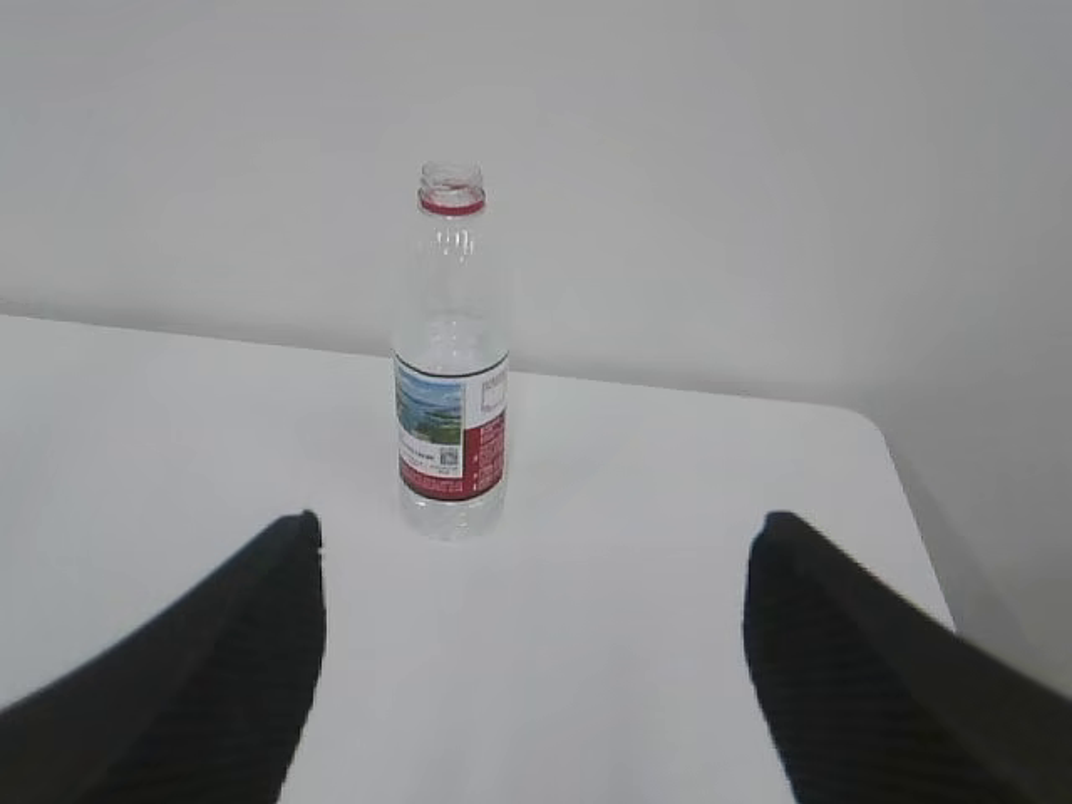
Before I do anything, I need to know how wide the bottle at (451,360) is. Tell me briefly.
Looks like 6.0 cm.

